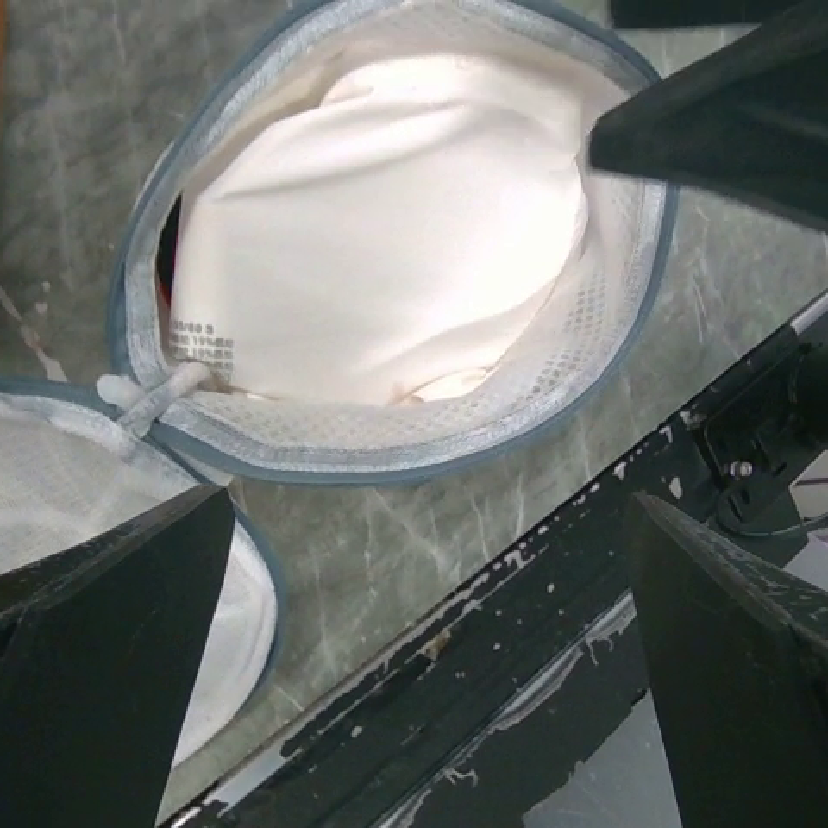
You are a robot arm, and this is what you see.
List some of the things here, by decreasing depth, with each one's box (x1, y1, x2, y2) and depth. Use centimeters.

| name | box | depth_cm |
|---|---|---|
| white mesh laundry bag | [109, 0, 674, 483] | 25.1 |
| white folded cloth | [171, 53, 588, 405] | 23.4 |

